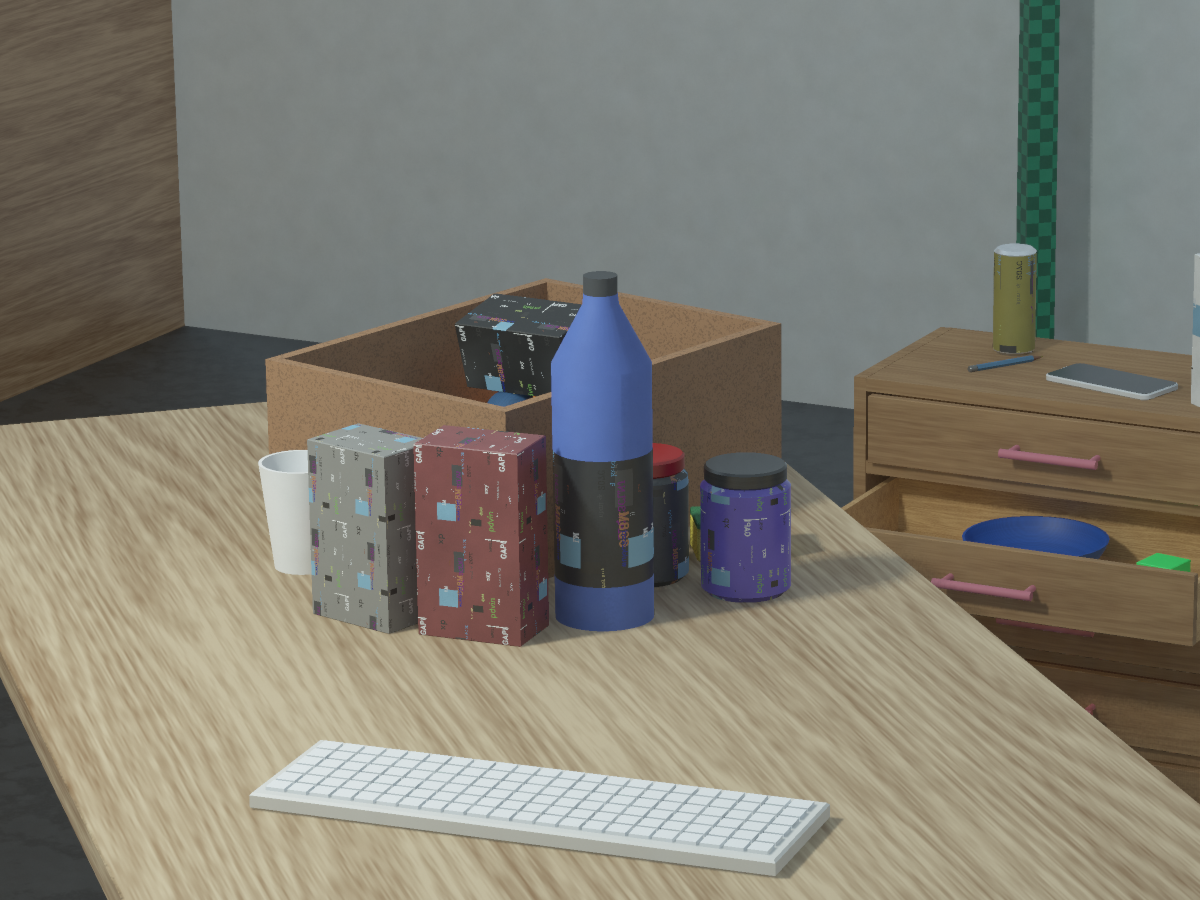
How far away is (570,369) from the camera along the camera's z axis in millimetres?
3668

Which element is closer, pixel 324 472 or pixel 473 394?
pixel 324 472

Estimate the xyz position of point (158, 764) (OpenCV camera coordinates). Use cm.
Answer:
(-35.6, 25.3, 341.4)

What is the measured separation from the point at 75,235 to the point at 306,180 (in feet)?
1.408

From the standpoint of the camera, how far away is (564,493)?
3.704 m

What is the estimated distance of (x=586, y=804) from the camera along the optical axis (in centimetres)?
326.7

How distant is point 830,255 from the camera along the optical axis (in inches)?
277.68

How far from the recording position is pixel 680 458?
12.549 feet

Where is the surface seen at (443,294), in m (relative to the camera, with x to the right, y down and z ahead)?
(-0.274, -0.273, 7.429)

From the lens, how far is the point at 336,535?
147.12 inches

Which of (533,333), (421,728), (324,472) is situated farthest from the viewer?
(533,333)

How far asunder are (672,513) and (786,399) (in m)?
3.351

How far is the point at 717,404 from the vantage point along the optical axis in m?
4.019

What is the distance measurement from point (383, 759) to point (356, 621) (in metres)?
0.390

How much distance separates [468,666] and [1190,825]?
69.1 cm

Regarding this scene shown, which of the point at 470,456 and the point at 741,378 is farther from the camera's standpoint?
the point at 741,378

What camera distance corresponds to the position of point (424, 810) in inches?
128.63

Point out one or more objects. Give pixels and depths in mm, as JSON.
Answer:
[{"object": "jar", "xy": [745, 527], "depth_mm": 3769}, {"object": "bottle", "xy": [602, 467], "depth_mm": 3681}]
